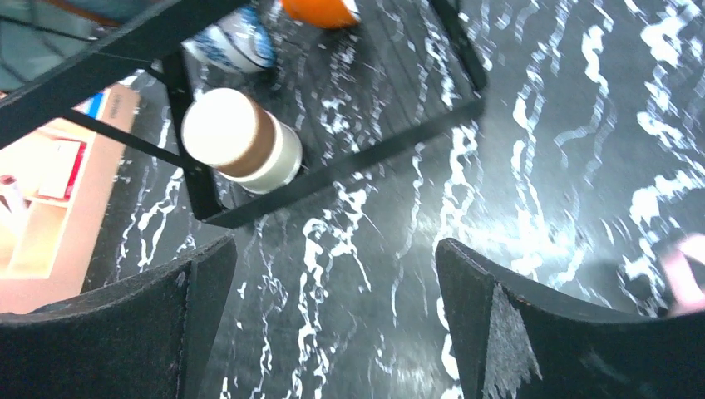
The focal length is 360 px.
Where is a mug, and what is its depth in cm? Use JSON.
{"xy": [236, 139], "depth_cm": 28.1}
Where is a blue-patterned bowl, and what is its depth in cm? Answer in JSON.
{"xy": [231, 46], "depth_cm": 32.8}
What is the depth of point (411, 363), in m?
0.314
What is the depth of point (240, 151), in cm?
28.3
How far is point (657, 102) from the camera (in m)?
0.304
